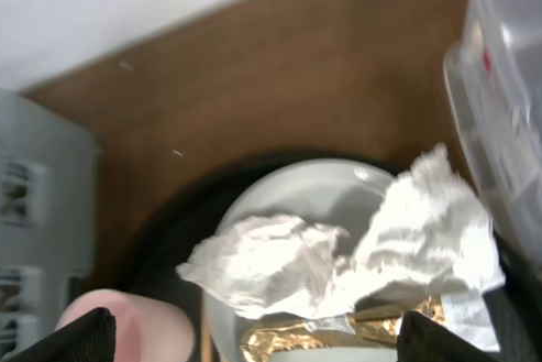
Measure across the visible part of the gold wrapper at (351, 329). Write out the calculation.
True size: about 14.2 cm
Opposite edges: (243, 354), (442, 309)
Apparent size = sqrt((442 - 243)^2 + (354 - 309)^2) = 204 px
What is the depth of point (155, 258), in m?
0.334
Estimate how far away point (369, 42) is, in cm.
32.3
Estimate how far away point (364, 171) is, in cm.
27.5
